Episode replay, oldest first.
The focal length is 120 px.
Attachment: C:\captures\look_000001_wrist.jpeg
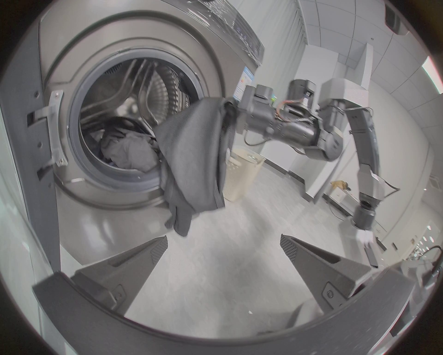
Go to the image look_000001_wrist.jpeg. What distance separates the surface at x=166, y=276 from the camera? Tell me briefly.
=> Depth: 34.5 cm.
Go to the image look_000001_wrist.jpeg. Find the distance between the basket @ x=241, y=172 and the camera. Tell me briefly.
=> It's roughly 77.5 cm from the lens.
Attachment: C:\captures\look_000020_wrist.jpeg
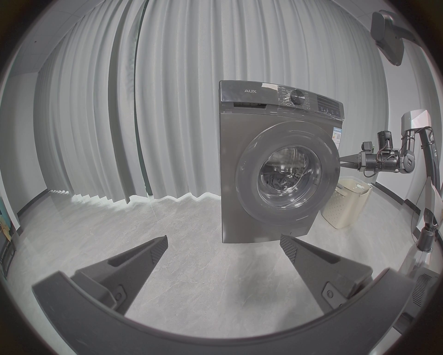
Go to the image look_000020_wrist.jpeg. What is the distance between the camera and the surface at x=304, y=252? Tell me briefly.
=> That's 6.2 cm.
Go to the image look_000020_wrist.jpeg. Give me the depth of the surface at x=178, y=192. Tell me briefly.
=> 114.4 cm from the camera.
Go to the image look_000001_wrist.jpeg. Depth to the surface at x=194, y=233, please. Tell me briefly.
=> 56.9 cm from the camera.
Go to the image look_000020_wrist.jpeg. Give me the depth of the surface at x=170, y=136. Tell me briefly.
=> The surface at x=170, y=136 sits about 93.2 cm away.
